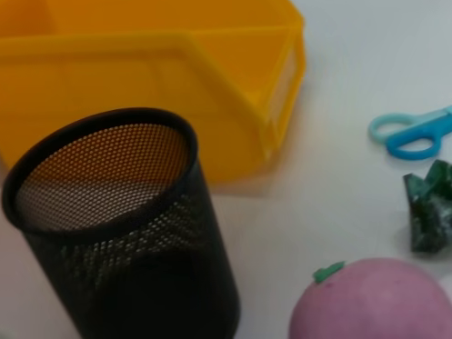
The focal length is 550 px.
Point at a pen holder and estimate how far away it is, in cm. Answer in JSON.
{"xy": [107, 198], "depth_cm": 27.0}
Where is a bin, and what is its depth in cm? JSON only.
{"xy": [124, 34], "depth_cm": 30.4}
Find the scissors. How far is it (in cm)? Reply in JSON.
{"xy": [431, 125], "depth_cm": 36.7}
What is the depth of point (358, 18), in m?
0.545
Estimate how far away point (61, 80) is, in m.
0.339
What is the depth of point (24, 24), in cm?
43.0
